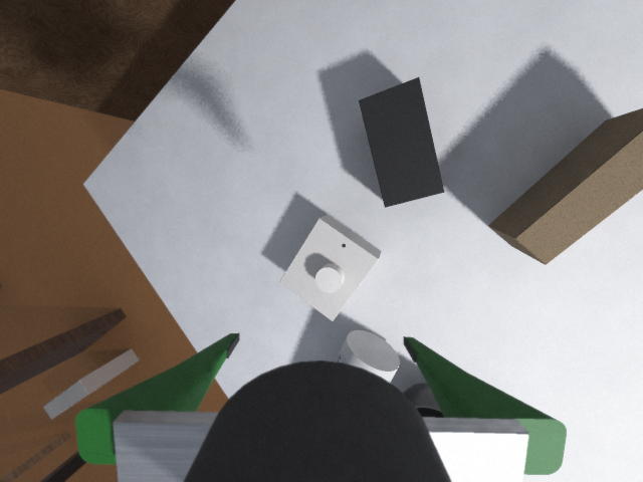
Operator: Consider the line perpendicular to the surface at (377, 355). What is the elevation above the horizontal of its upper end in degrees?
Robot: 0
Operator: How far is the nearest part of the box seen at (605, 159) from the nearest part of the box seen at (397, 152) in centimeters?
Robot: 6.4
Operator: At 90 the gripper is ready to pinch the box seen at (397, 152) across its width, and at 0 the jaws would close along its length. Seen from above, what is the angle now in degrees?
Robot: 73
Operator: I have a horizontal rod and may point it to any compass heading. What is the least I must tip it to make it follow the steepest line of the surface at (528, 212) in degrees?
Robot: 90
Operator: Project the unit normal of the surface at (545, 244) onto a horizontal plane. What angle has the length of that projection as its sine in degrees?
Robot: 0
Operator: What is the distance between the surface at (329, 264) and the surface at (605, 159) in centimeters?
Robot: 24.1
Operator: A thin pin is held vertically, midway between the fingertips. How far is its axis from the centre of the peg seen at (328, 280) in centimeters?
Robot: 3.4
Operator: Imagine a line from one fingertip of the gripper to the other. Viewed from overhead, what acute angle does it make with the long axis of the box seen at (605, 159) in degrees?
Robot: 51
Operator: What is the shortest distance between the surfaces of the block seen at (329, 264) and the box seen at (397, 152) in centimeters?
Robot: 5.0
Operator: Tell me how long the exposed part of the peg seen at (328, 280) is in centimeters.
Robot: 1.7
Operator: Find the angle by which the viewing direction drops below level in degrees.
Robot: 71
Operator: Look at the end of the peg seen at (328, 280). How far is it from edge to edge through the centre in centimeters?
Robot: 2.9
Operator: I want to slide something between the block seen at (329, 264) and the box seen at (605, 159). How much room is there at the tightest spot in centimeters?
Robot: 11.5
